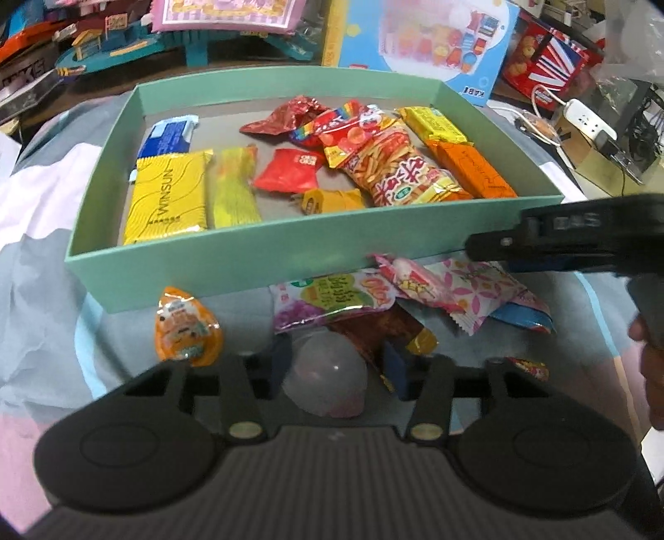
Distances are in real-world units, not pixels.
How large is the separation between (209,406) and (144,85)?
31.6cm

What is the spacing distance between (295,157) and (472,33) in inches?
16.89

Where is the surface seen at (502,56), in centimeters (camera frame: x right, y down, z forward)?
(31.4, -39.0, 41.3)

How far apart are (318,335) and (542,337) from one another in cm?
18.1

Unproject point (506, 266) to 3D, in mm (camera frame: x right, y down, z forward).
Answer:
(132, 1, 211)

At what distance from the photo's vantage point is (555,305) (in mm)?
221

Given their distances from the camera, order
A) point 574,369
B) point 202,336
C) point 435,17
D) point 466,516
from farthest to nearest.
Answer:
point 435,17, point 574,369, point 202,336, point 466,516

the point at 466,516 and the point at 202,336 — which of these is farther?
the point at 202,336

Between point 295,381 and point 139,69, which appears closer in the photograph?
point 295,381

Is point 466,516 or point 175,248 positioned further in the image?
point 175,248

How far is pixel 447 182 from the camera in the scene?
0.200 metres

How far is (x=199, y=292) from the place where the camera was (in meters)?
0.172

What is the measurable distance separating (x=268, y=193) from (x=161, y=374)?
18.2 centimetres

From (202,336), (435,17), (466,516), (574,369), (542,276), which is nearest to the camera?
(466,516)

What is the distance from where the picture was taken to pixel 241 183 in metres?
0.204

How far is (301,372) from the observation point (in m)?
0.140

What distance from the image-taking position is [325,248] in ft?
0.581

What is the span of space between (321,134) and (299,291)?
145mm

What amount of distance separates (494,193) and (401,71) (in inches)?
11.73

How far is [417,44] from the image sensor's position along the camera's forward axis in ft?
1.260

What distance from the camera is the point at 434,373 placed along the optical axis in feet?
0.285

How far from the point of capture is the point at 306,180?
225 mm

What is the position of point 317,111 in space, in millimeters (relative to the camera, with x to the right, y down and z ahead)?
(-17, -161, 294)
